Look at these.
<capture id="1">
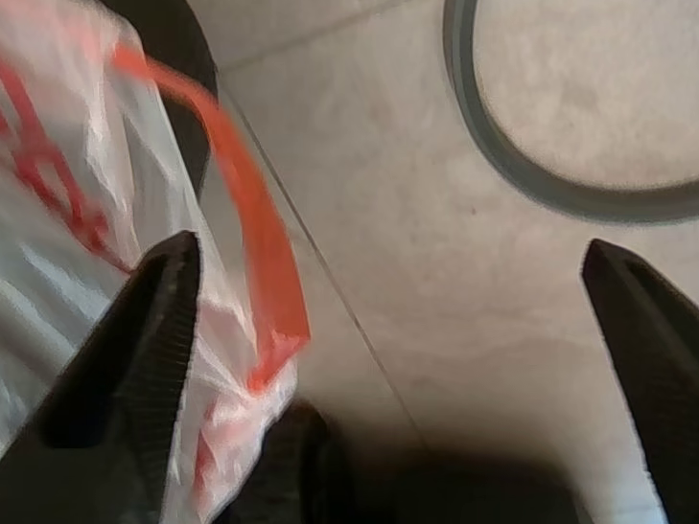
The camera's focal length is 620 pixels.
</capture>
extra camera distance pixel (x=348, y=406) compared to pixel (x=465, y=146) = 18.0 centimetres
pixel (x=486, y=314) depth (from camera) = 45.9 centimetres
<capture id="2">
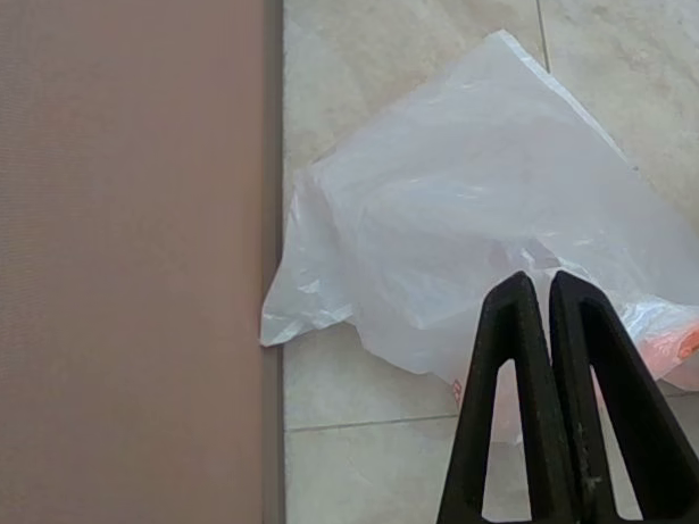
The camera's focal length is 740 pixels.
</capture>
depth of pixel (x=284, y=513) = 63.9 centimetres
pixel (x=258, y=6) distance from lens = 82.3 centimetres
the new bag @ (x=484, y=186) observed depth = 54.9 centimetres
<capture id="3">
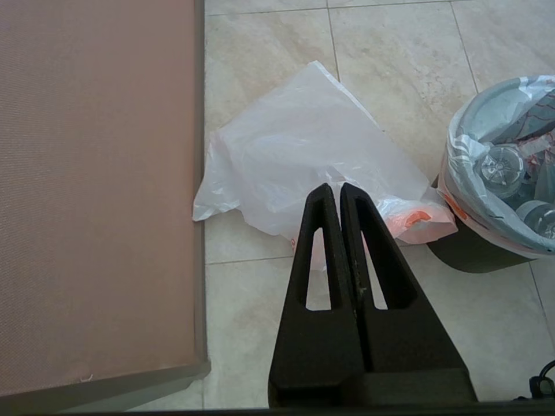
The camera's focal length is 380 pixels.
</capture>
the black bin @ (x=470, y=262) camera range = 60.2 centimetres
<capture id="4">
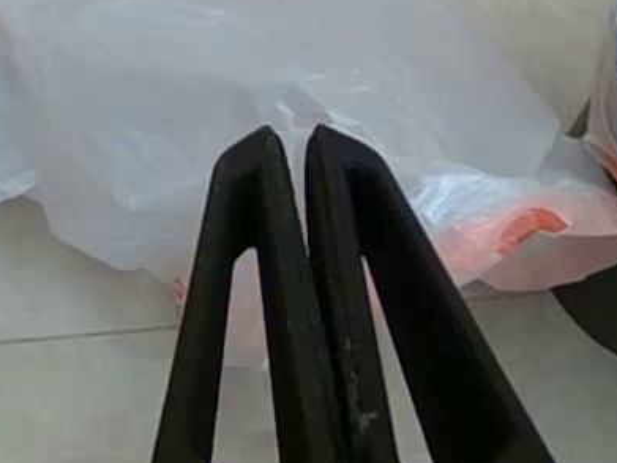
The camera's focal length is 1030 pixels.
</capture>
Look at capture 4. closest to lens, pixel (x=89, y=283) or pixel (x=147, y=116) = pixel (x=147, y=116)
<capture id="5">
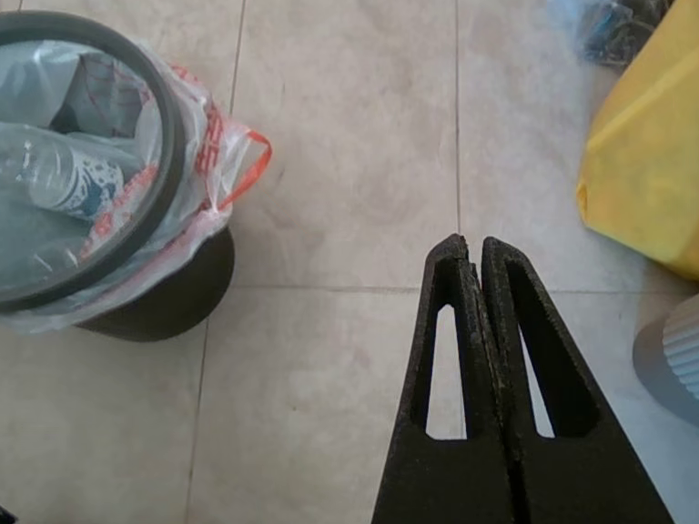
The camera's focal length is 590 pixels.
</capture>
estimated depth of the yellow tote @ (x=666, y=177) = 57.9 centimetres
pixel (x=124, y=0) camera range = 87.2 centimetres
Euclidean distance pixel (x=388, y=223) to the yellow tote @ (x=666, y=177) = 32.7 centimetres
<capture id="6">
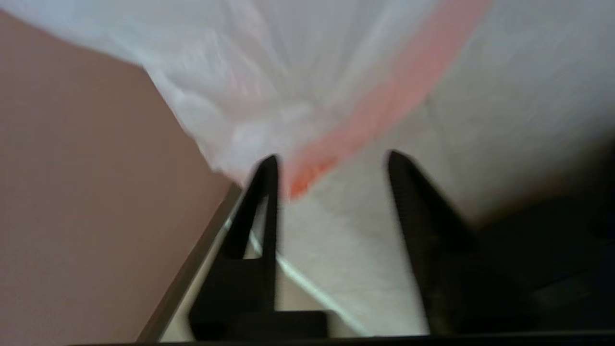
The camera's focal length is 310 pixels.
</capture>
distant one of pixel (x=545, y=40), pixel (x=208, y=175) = pixel (x=208, y=175)
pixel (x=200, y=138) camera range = 44.7 centimetres
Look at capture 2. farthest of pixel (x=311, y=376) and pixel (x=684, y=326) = pixel (x=311, y=376)
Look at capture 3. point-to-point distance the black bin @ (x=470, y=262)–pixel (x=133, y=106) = 55.6 centimetres
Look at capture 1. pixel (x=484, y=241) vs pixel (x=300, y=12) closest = pixel (x=300, y=12)
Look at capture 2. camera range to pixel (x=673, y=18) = 84.9 centimetres
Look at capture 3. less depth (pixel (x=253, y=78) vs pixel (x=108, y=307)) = pixel (x=108, y=307)
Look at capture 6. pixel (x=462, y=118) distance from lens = 40.9 centimetres
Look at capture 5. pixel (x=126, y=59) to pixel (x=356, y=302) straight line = 35.1 centimetres
